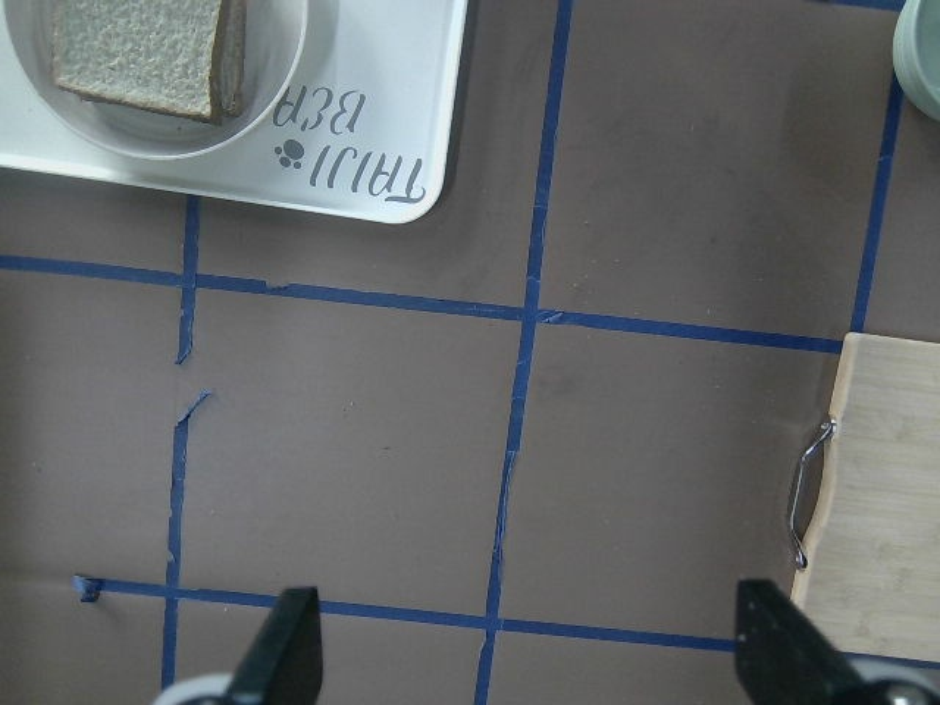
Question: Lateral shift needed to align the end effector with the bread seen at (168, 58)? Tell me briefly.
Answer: From here, 20 centimeters left.

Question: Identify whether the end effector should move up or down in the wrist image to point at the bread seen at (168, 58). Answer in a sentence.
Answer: Camera frame says up.

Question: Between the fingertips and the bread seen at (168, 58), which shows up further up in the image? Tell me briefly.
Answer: The bread seen at (168, 58) is further up in the image.

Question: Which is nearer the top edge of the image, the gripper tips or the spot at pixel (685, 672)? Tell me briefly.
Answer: The gripper tips are nearer the top of the image than the spot at pixel (685, 672).

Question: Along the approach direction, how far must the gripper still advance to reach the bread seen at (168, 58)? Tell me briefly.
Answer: Estimated 29 centimeters.

